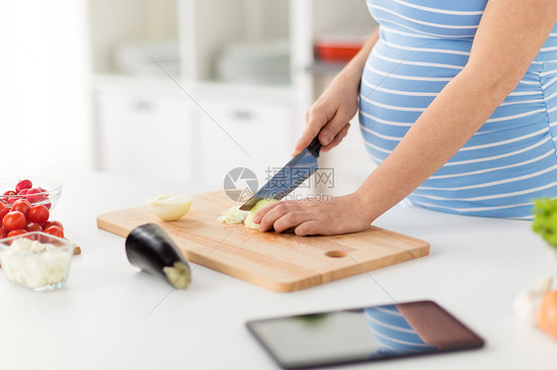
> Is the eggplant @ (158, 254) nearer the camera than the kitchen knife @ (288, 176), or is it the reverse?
the eggplant
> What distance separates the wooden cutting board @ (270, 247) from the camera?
4.9 feet
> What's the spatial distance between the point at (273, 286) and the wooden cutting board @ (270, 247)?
0.4 feet
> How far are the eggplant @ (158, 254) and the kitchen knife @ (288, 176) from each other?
1.0 feet
